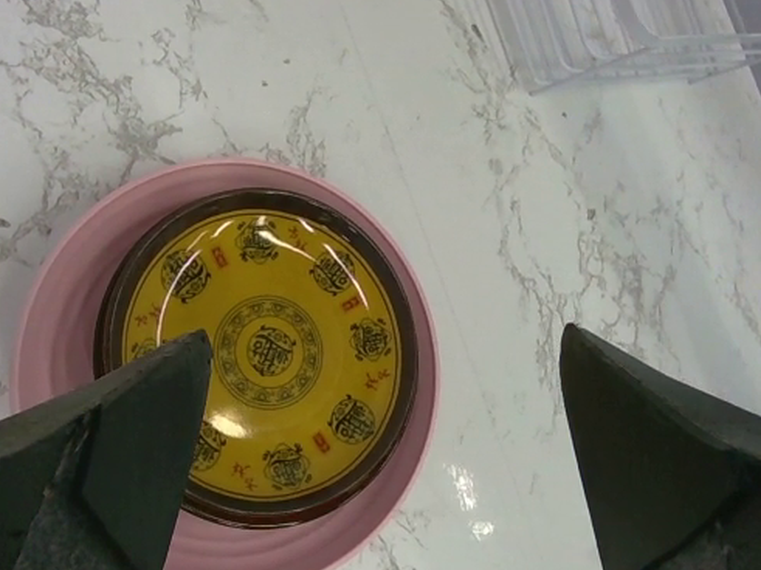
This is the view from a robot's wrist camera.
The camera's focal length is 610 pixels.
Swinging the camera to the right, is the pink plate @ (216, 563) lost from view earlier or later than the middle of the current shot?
earlier
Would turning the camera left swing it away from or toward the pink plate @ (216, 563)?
toward
